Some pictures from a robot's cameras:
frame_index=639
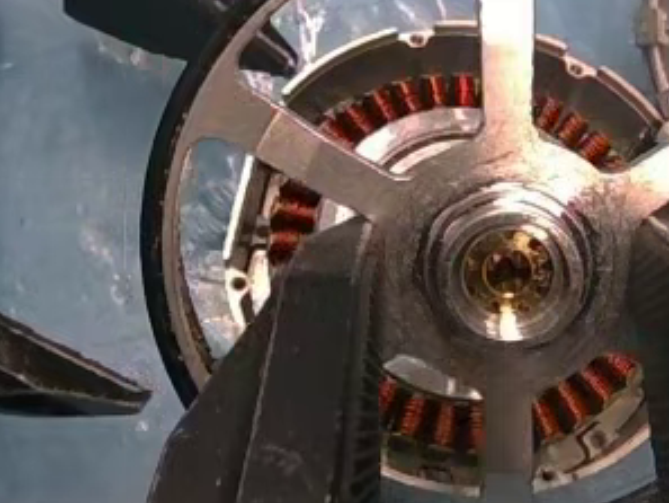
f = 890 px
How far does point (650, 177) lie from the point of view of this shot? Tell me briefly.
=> From where the picture was taken, point (650, 177) is about 3.6 in away.
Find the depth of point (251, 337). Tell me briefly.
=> Measured from the camera, point (251, 337) is 3.1 in away.
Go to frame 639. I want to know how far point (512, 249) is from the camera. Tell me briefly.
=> Along the camera's viewing axis, point (512, 249) is 3.7 in out.
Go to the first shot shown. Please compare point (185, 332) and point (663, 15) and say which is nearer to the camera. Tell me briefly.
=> Of point (185, 332) and point (663, 15), nearest the camera position is point (185, 332).
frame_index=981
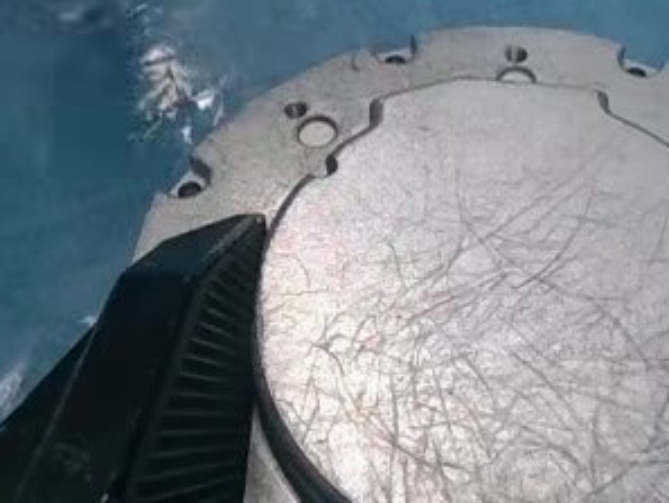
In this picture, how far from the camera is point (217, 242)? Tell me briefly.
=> Measured from the camera, point (217, 242) is 3.8 in away.
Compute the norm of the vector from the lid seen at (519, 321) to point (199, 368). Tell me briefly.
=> The lid seen at (519, 321) and point (199, 368) sit about 1.3 in from each other.
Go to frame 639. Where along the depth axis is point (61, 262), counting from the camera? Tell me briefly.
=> The camera is separated from point (61, 262) by 7.9 in.
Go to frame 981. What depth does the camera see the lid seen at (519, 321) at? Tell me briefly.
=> The z-distance from the camera to the lid seen at (519, 321) is 3.7 in.
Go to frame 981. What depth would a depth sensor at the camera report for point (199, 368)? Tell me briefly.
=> The depth of point (199, 368) is 3.2 in.
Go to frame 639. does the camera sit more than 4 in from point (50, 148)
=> Yes.
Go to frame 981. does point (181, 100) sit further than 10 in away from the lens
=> No.
